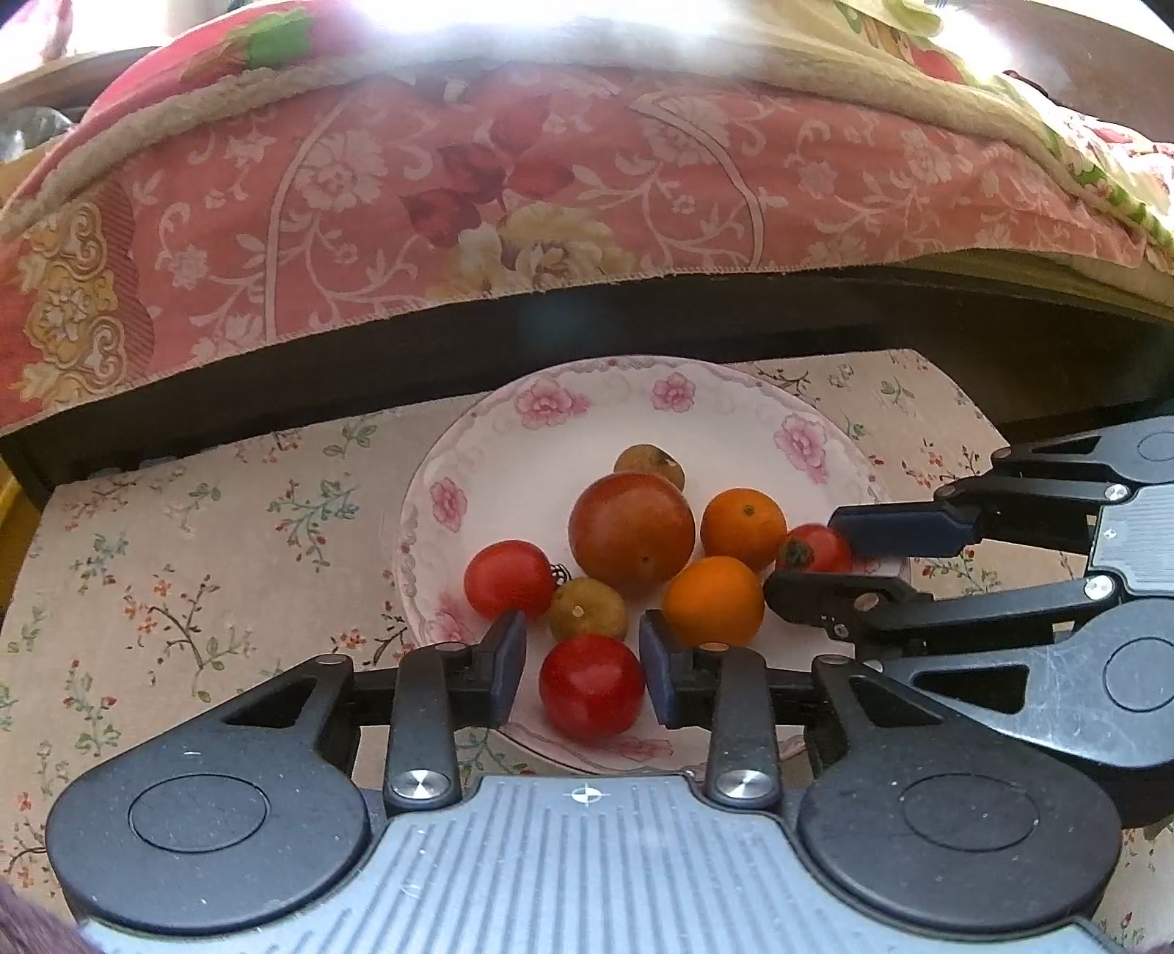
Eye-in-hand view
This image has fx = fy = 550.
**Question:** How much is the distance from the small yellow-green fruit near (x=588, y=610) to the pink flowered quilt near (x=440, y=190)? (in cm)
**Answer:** 19.1

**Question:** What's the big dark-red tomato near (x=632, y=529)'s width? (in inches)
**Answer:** 1.6

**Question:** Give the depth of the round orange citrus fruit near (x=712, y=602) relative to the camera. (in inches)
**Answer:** 6.4

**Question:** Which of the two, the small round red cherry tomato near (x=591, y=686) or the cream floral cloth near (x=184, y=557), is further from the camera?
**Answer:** cream floral cloth

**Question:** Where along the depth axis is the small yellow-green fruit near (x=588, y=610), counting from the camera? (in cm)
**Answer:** 16.5

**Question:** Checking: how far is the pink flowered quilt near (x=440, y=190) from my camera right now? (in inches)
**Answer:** 8.4

